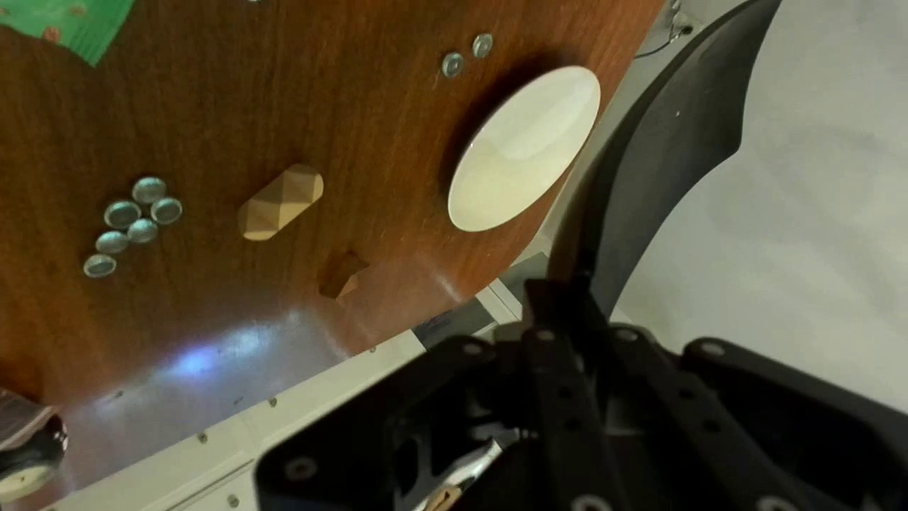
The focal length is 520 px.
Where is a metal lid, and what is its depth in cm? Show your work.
Pixel: (124, 211)
Endpoints: (108, 224), (134, 203)
Apparent size = sqrt((134 - 108)^2 + (224 - 203)^2) = 33 px
Physical size ≈ 2.2 cm
Depth = focal length * physical size / apparent size = 520 * 2.2 / 33 = 34.7 cm
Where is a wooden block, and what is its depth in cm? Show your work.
Pixel: (294, 190)
Endpoints: (241, 233), (317, 172)
Apparent size = sqrt((317 - 241)^2 + (233 - 172)^2) = 97 px
Physical size ≈ 7.4 cm
Depth = focal length * physical size / apparent size = 520 * 7.4 / 97 = 39.7 cm
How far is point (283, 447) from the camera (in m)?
0.089
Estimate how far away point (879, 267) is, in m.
1.698
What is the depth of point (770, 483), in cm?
7.3
